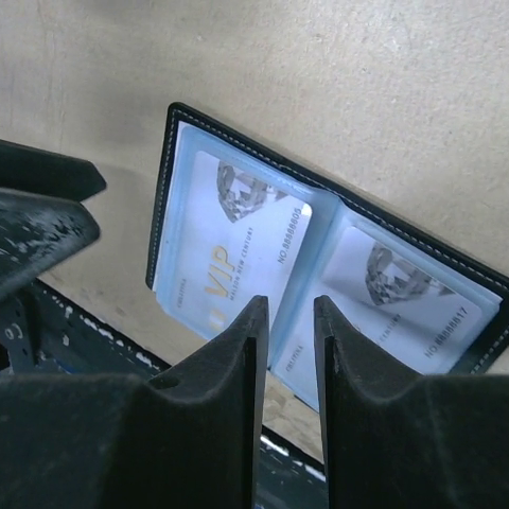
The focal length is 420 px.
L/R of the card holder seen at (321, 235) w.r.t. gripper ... Right.
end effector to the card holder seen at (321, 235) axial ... 0.022 m.
